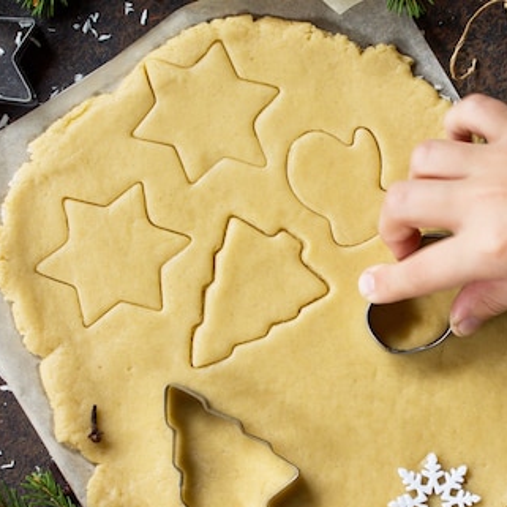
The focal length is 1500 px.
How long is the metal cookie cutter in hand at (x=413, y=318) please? About 2.6 inches, I think.
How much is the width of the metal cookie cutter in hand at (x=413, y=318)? Probably around 1.7 inches.
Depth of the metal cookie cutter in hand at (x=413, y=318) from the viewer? Roughly 30.3 inches from the viewpoint.
